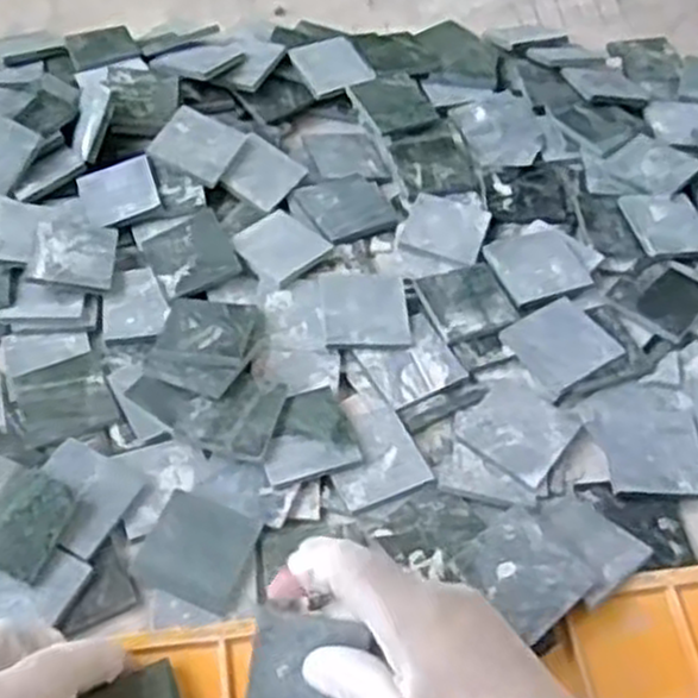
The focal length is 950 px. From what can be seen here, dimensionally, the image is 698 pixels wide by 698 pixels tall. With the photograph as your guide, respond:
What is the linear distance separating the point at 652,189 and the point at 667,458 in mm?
195

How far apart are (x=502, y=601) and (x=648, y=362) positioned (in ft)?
0.58

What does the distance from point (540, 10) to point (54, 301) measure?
18.33 inches

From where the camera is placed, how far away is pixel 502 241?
57.9 centimetres

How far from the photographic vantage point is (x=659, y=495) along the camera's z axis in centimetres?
49.1

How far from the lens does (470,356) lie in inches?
20.98

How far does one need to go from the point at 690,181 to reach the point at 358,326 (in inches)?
9.56

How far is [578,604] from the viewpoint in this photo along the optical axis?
1.447 feet

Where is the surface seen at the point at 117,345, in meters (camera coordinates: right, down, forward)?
(-0.133, -0.002, 0.534)

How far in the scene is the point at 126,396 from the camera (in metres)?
0.51

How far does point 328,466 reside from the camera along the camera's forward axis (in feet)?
1.58

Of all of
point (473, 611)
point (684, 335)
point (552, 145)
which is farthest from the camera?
point (552, 145)

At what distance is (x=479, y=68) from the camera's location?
67.6 centimetres

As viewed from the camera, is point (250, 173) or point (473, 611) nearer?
point (473, 611)

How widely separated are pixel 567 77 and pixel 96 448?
1.379 ft

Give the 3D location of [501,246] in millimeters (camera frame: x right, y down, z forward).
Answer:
(90, -62, 576)

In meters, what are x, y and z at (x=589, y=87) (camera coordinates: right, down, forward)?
(0.167, -0.184, 0.668)

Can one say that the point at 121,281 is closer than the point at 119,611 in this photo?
No

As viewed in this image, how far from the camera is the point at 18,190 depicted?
58.6 cm

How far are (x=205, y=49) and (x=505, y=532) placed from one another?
0.40m

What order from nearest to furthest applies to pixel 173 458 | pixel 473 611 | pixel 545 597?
pixel 473 611, pixel 545 597, pixel 173 458

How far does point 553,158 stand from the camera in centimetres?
63.8

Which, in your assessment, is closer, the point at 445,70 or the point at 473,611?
the point at 473,611
